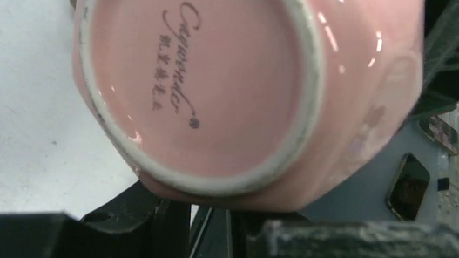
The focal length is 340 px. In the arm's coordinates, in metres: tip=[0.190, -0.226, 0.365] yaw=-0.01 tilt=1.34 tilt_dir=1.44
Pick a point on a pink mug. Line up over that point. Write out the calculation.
Pink mug: at (250, 33)
Where the gripper would land: (92, 225)
Offset right in the picture: about -0.029 m, ignoring height (the point only appears right of the landing spot because of the viewpoint)
Offset up in the picture: about -0.002 m
Picture right, in the arm's axes = (cos(yaw), sin(yaw)) = (cos(-0.01), sin(-0.01)) = (1.000, -0.010)
Picture up, in the arm's axes = (-sin(yaw), cos(yaw)) = (0.010, 1.000)
Move = offset right * picture right + offset up * picture up = -0.029 * (1.000, -0.010) + (-0.002) * (0.010, 1.000) = (-0.029, -0.002) m
New position = tip + move = (0.190, -0.226) + (-0.029, -0.002) = (0.161, -0.228) m
Length of the move = sqrt((-0.029)^2 + (-0.002)^2) = 0.029 m
Lined up to begin with (within 0.02 m)? 0.029 >= 0.02, so no
